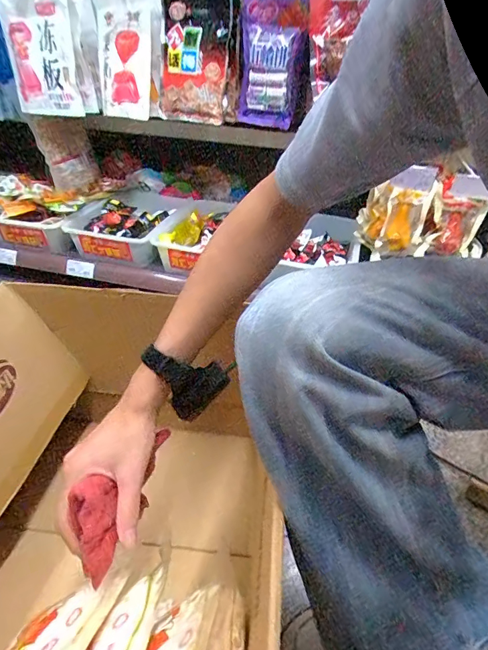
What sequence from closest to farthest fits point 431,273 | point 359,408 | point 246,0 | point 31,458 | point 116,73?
point 359,408 → point 431,273 → point 31,458 → point 246,0 → point 116,73

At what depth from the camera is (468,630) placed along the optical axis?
403 mm

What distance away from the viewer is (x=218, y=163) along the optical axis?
3.562ft

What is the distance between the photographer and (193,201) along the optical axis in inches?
45.00

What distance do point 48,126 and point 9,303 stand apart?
59.1cm

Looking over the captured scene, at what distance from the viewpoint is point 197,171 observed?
3.637 ft

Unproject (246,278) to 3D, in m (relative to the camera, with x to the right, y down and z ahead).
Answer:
(0.003, -0.050, 0.432)

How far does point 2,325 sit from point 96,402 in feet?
0.704

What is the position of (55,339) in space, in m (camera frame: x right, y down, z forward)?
(-0.306, 0.024, 0.654)

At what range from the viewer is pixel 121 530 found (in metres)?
0.377

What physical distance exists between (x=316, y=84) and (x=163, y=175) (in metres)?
0.541

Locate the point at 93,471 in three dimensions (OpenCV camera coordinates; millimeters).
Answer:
(-145, 141, 391)

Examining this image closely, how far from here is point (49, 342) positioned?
2.112 ft

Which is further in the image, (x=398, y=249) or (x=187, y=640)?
(x=398, y=249)

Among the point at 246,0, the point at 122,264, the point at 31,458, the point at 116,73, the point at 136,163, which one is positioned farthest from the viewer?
the point at 136,163

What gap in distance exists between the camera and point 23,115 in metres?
0.961

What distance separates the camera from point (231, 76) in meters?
0.760

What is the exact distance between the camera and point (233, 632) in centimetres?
37.8

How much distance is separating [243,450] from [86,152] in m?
0.859

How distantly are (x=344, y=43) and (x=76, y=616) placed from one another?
2.877 ft

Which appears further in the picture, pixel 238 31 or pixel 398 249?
pixel 398 249

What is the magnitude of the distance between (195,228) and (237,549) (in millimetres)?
724

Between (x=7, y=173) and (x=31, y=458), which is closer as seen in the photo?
(x=31, y=458)
